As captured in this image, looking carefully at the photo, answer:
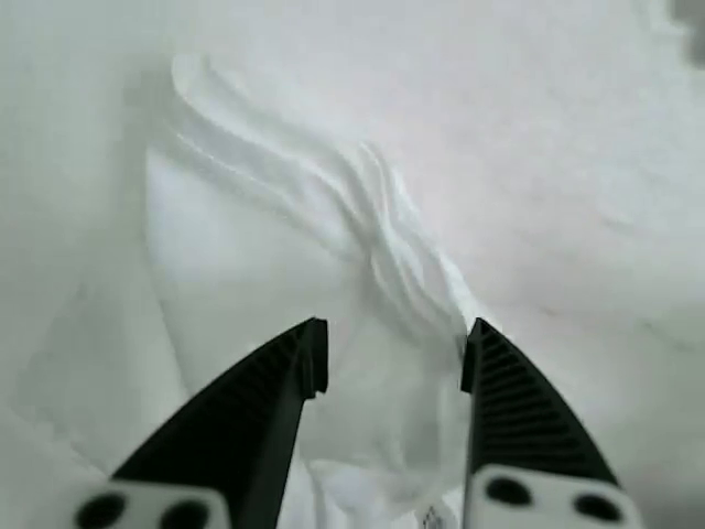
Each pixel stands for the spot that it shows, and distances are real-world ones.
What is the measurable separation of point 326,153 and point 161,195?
6.5cm

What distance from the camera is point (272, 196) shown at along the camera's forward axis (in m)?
0.191

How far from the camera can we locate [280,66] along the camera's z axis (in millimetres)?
176

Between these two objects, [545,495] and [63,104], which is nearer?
[545,495]

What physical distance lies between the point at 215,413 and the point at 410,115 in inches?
5.01

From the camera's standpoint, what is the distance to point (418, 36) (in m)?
0.172

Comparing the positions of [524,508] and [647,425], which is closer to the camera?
[524,508]

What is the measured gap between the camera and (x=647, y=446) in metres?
0.217

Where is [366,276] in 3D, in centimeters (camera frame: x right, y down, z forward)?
(0.6, 0.4, 19.8)

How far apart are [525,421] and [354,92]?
12.9 cm

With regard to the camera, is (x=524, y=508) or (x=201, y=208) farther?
(x=201, y=208)

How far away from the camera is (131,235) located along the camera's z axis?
195 millimetres

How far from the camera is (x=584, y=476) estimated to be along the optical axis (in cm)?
7.9

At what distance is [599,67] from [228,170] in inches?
5.40

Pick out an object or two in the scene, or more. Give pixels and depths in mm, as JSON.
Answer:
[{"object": "folded white shirt", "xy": [277, 244], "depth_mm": 196}]

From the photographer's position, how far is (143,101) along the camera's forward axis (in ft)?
0.593

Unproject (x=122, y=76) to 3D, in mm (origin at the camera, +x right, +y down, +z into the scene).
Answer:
(-82, -67, 179)

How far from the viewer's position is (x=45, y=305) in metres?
0.204
